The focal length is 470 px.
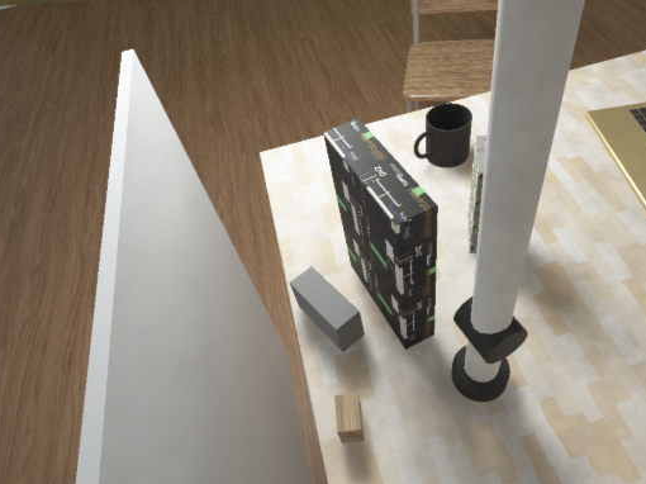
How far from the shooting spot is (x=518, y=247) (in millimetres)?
410

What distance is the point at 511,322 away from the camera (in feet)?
1.751

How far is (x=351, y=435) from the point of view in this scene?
0.629 meters

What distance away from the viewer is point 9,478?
1670 mm

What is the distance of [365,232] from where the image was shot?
645 millimetres

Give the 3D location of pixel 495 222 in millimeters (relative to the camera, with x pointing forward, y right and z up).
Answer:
(390, 145, 16)

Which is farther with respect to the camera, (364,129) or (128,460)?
(364,129)

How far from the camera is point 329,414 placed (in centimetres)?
68.2

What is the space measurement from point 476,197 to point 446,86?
4.439 feet

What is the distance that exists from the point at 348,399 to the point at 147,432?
260 mm

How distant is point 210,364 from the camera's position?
2.629 feet

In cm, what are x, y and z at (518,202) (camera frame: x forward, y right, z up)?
(36.4, 15.4, 3.1)

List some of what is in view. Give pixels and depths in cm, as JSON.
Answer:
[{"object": "box", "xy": [386, 229], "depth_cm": 54.5}, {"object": "block", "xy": [327, 308], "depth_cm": 71.4}]

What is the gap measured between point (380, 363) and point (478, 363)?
0.551 ft

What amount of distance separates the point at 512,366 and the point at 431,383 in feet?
0.402

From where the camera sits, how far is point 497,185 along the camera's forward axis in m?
0.360
